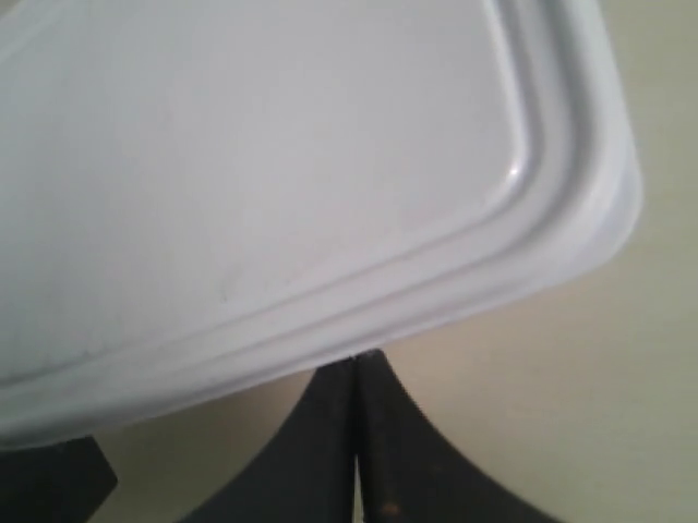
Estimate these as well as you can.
How distant is the surface at (695, 197) from the surface at (331, 505) in millimeters? Use a full sentence. The surface at (695, 197) lies at a distance from the surface at (331, 505) of about 127 millimeters.
How distant is the surface at (629, 88) from the surface at (229, 396) in millimeters? Use a full sentence. The surface at (629, 88) lies at a distance from the surface at (229, 396) of about 165 millimeters.
How distant is the surface at (130, 449) from the surface at (434, 409) in millimeters? Use a full sentence. The surface at (130, 449) lies at a distance from the surface at (434, 409) of about 129 millimeters.
which one closer to camera, the surface at (229, 396) or the surface at (434, 409)? Use a full sentence. The surface at (229, 396) and the surface at (434, 409) differ in depth, and the closer of them is the surface at (434, 409).
